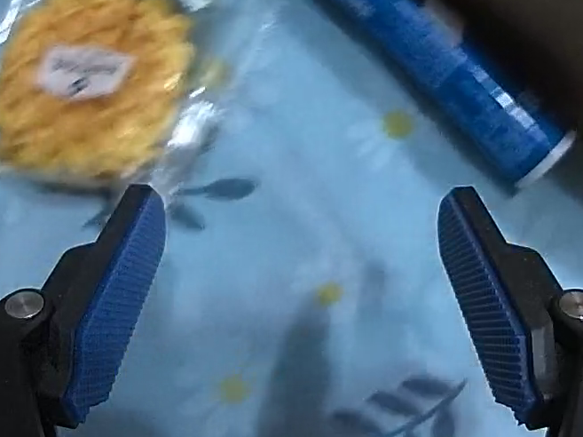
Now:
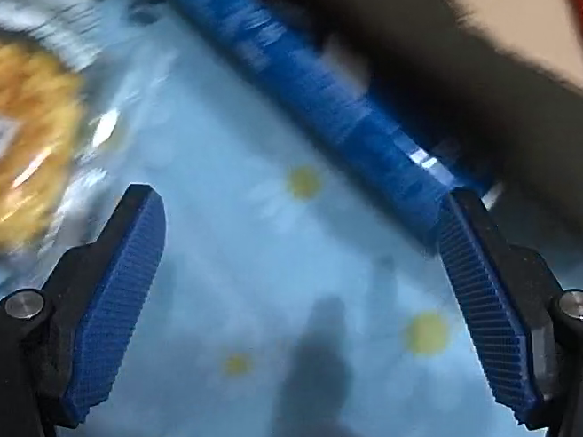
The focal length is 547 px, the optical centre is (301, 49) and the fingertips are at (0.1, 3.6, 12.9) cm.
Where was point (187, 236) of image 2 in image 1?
[287, 172]
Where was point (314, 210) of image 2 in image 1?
[406, 150]
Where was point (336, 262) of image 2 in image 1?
[424, 199]
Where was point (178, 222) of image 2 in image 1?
[279, 160]
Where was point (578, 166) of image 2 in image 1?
out of view
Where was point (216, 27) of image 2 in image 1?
out of view
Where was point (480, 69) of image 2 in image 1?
[570, 23]
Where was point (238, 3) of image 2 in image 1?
out of view
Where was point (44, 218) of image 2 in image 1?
[154, 149]
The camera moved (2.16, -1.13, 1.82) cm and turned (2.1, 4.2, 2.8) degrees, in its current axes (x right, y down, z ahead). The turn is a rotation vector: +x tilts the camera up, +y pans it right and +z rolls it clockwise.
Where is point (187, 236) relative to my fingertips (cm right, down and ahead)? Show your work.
In image 1: (287, 172)
Lens distortion: too large to triangulate
Depth ~ 17.6 cm
Right of the camera ~ -3.9 cm
Down from the camera ~ 6.4 cm
Offset = (right, down, depth) - fingertips = (-3.9, 6.4, 17.6) - (0.1, 3.6, 12.9) = (-4.0, 2.8, 4.7) cm
If I closed now, would that point be between the fingertips? no
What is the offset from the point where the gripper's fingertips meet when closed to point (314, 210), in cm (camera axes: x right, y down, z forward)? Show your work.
In image 1: (406, 150)
Lens distortion: small
Corrected for the turn = (406, 150) rotated by (-2.1, -4.2, -2.8) degrees = (371, 165)
Shift in x = 371 - 314 = 57 px
Pixels from centre = 371 - 301 = 70 px
Depth = (focal length * move right - pixels from centre * move ahead) / shift = (547 * 2.16 - 70 * 1.82) / 57 = (1181.52 - 127.4) / 57 = 1054.12 / 57 = 18.5 cm
Right of the camera ~ 0.5 cm
Down from the camera ~ 5.6 cm
Offset = (right, down, depth) - fingertips = (0.5, 5.6, 18.5) - (0.1, 3.6, 12.9) = (0.4, 2.0, 5.6) cm
If I closed now, would that point be between the fingertips? no
